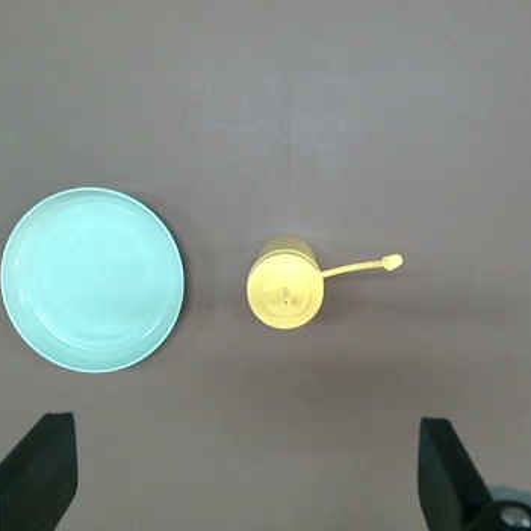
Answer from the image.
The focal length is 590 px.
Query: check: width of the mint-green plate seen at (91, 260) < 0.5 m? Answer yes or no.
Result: yes
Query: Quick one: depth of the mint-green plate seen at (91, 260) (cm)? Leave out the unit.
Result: 63.6
